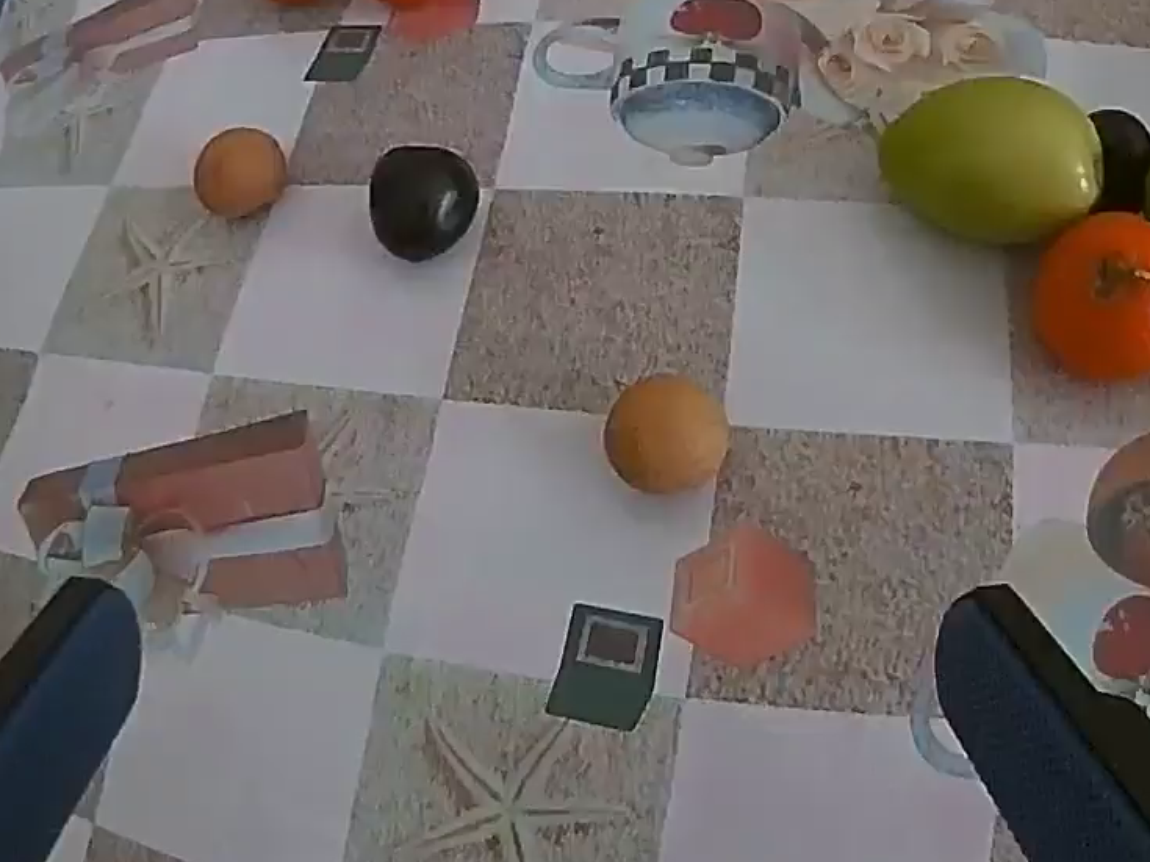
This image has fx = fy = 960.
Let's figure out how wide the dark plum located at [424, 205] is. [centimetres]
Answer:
2.8 cm
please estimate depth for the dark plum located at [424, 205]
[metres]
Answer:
0.235 m
